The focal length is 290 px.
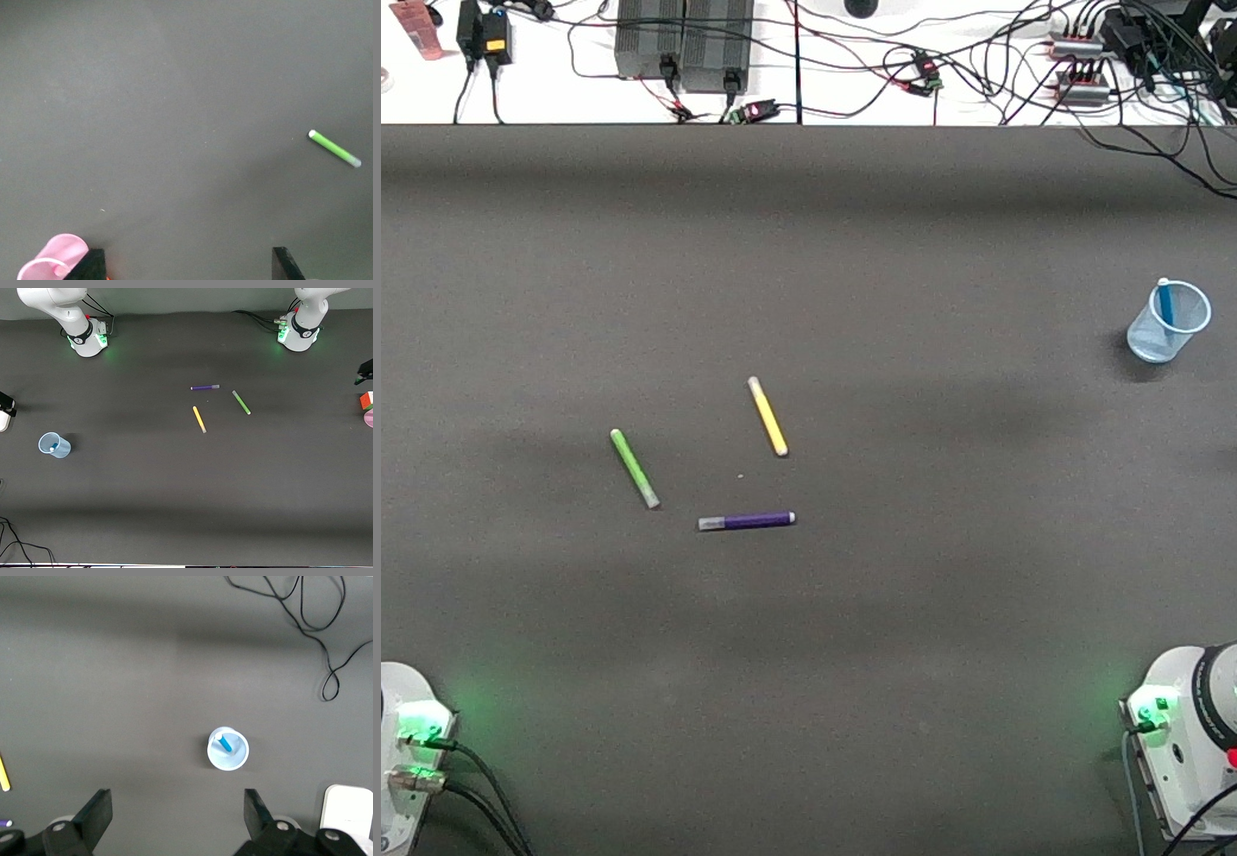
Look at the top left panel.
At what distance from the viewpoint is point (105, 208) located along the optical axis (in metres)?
0.559

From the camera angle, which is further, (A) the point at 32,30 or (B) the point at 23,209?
(B) the point at 23,209

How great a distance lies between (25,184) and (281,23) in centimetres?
56.3

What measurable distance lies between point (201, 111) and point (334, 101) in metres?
0.267

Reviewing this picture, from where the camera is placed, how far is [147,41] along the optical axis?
52.4cm

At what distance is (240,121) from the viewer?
21.65 inches

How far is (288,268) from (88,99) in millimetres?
487

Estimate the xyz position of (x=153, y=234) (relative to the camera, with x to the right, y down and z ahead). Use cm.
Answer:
(-6.6, 19.1, 57.1)

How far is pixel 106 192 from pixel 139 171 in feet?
0.244

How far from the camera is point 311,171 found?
0.569 m

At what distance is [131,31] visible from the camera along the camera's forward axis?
52.1cm

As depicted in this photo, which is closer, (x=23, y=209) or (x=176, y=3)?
(x=176, y=3)

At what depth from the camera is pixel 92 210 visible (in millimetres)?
559

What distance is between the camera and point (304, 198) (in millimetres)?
576

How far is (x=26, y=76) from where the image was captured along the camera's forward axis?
523 mm

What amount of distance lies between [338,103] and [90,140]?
0.487 meters

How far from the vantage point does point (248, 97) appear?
0.545 metres

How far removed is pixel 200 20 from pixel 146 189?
0.330 meters

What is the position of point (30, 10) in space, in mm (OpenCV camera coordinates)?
(-261, -217, 510)

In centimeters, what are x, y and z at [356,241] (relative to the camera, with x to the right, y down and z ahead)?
(37.9, 22.5, 59.4)
